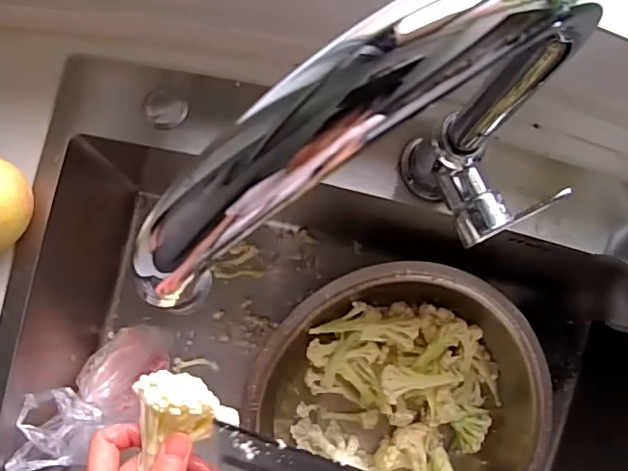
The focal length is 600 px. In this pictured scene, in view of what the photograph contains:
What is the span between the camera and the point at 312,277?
0.69m

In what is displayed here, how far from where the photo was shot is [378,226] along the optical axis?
69.9cm

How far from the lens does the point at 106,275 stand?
0.67m

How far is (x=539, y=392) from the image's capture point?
0.58 metres

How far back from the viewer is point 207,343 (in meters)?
0.67

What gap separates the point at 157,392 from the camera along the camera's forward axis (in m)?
0.34

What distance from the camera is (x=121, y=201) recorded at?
2.169ft

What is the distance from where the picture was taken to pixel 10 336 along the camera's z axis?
17.90 inches

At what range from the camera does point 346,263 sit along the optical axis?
679mm
